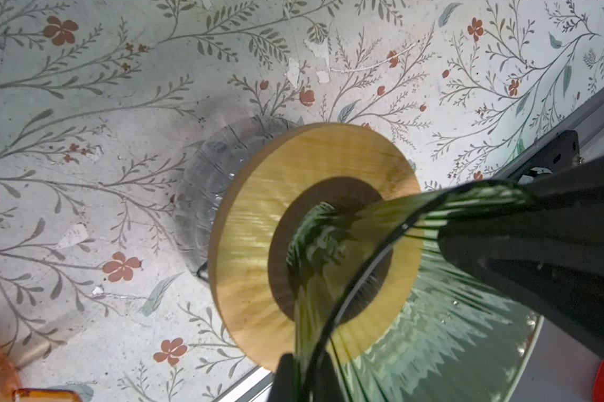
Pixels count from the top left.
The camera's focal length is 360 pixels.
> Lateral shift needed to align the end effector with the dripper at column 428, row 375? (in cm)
It's 5 centimeters right.
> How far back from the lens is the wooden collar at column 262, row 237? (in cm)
Maybe 13 centimeters.
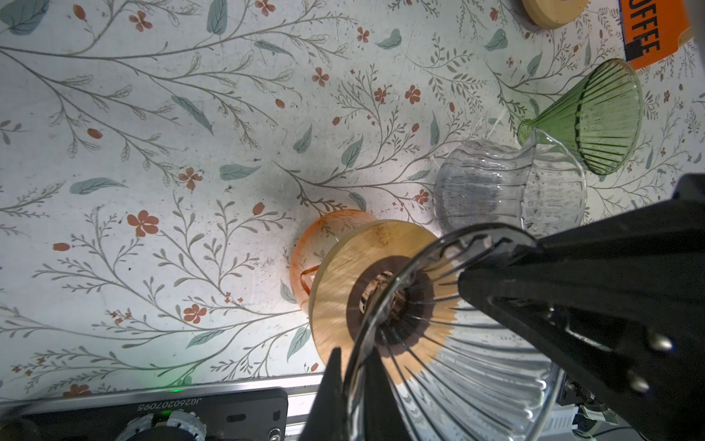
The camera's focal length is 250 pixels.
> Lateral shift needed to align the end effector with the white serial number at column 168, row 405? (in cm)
It's 15 centimeters left.
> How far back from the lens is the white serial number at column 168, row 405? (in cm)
Maybe 21 centimeters.
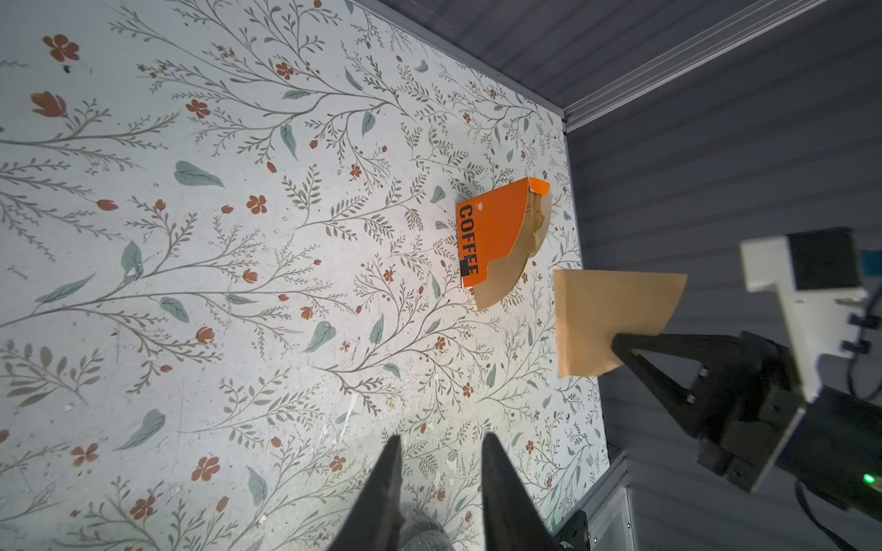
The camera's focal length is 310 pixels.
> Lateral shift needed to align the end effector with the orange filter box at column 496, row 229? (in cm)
It's 7 centimeters right.
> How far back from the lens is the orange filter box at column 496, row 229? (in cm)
Maybe 38 centimeters.
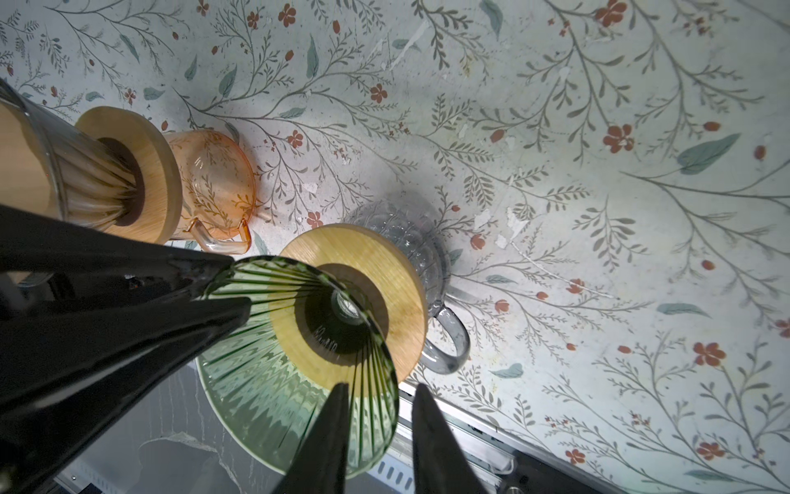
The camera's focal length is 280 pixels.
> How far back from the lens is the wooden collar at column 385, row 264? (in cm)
Maybe 15 centimeters.
